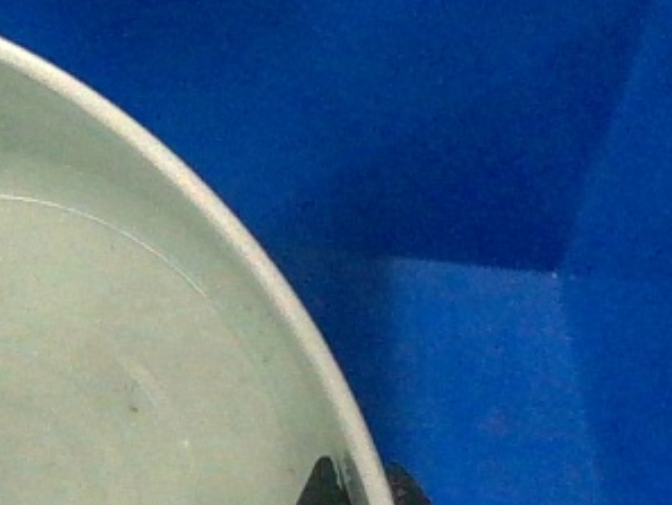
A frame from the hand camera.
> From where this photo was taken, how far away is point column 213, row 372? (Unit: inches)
4.2 inches
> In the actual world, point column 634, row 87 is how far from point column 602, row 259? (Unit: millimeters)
81 millimeters
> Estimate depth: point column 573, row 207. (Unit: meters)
0.479 meters
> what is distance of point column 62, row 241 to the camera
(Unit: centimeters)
10.8 centimeters
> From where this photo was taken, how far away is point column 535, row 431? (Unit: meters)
0.422 meters
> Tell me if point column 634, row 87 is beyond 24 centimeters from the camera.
Yes
